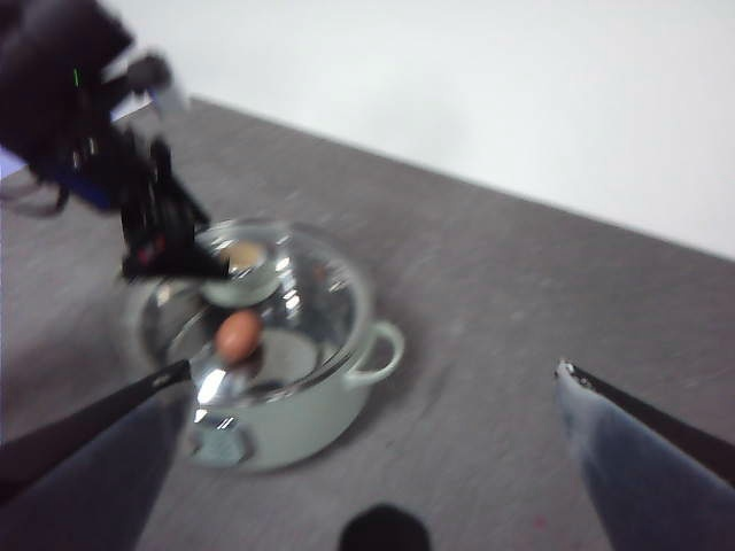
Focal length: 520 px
- the brown-orange egg at pixel (239,335)–the pot at pixel (311,426) distance (meters): 0.134
- the pot at pixel (311,426) distance from viewpoint (meters): 0.467
- the spot at pixel (287,312) depth (meters): 0.599
- estimated depth of the spot at pixel (380,511) (meters): 0.493
- depth of the lid at pixel (311,287) (meters): 0.567
- proximity winner the spot at pixel (365,137) vs the brown-orange egg at pixel (239,335): brown-orange egg at pixel (239,335)
- distance from camera to the spot at pixel (543,132) (meters): 0.788
- the spot at pixel (450,33) distance from viewpoint (meters): 0.760
